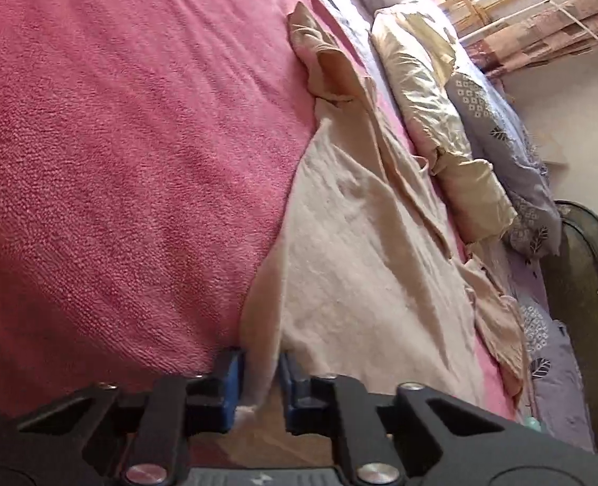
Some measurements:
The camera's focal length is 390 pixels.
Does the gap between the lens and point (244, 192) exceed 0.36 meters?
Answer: No.
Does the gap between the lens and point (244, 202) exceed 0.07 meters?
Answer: Yes.
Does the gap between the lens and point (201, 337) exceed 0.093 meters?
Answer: Yes.
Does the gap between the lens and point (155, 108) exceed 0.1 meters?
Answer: Yes.
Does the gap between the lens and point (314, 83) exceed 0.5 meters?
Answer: No.
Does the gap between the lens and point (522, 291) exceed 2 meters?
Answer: No.
